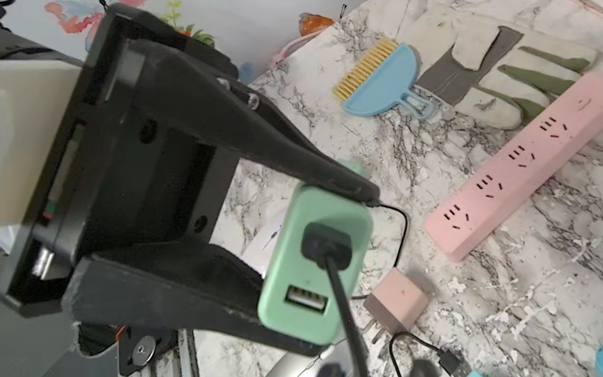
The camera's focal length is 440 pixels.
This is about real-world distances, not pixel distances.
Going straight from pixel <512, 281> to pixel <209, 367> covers 31.6 cm.
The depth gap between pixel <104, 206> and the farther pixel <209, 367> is 35.9 cm.
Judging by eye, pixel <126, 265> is 13.9 cm from the camera.
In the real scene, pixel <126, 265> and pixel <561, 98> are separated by 42.3 cm, point to point.
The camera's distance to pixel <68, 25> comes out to 68.4 cm.
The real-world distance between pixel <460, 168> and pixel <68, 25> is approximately 59.2 cm.
